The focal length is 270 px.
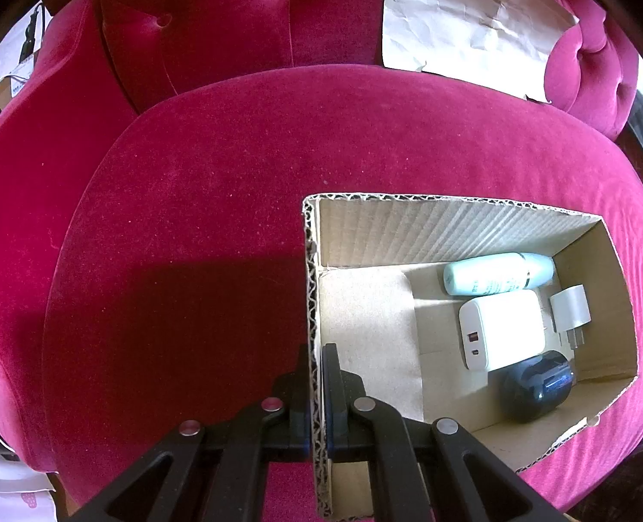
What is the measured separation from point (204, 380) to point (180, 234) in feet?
0.357

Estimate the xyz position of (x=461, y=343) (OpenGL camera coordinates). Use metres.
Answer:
(0.084, -0.047, -0.136)

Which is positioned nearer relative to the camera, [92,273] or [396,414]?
[396,414]

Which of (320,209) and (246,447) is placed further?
(320,209)

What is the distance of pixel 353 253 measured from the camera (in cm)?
14.0

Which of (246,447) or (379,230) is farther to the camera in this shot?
(379,230)

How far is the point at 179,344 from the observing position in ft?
0.476

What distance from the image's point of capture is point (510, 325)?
0.118 m

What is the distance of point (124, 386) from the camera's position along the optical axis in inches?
5.19

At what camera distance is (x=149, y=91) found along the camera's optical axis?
0.960ft

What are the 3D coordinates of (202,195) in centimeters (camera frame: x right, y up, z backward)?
(-9.5, 5.4, -19.4)

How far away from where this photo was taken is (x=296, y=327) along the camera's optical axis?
14.9 cm

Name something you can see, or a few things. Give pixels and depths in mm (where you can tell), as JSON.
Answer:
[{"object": "dark round case", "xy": [538, 386]}, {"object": "pale blue bottle", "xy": [499, 279], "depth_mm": 133}, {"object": "large white charger", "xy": [501, 328], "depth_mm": 117}, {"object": "open cardboard box", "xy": [449, 227], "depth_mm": 118}, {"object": "small white plug", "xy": [572, 311]}]

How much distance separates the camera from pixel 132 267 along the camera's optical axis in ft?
0.558

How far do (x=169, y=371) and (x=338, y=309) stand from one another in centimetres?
11.5

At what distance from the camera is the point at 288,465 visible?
0.379 feet

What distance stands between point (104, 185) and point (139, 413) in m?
0.245
